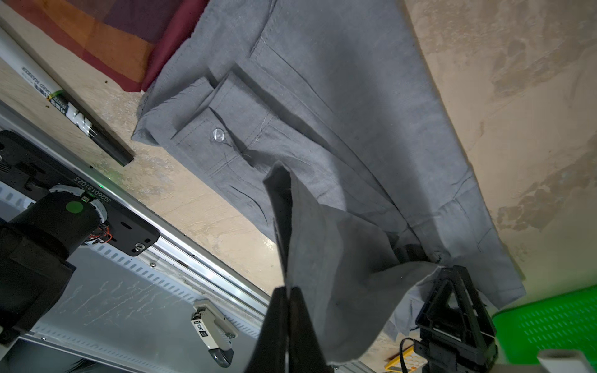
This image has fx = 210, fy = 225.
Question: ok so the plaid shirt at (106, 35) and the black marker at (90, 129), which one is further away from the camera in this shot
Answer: the black marker

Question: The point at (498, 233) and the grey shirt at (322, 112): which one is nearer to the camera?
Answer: the grey shirt at (322, 112)

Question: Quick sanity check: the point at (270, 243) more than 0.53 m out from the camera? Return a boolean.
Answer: false

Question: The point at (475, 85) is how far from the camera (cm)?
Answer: roughly 20.2 cm

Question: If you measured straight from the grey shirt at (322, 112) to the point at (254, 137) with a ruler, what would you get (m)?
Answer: roughly 0.075 m

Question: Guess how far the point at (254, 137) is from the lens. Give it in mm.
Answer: roughly 205 mm

